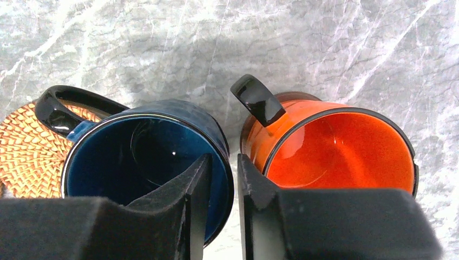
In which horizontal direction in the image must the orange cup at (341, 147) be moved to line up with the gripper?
Left.
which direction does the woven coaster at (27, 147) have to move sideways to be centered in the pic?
Right.
